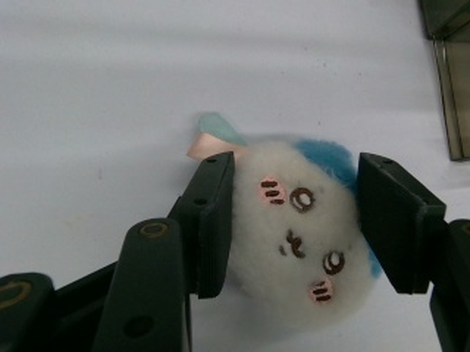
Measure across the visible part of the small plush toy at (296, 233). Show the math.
Actual size ≈ 5.4 cm
Edge pixels: (265, 142), (328, 322)
Size in the image = √((328 - 265)² + (322 - 142)²) = 191 px
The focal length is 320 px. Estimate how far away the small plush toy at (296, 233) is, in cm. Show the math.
Depth = focal length · actual size / size in the image = 320 · 5.4 / 191 = 9.0 cm
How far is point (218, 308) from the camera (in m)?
0.119
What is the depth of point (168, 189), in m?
0.121
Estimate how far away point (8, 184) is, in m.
0.107
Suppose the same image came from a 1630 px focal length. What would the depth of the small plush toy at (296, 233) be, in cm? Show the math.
Depth = focal length · actual size / size in the image = 1630 · 5.4 / 191 = 46.1 cm
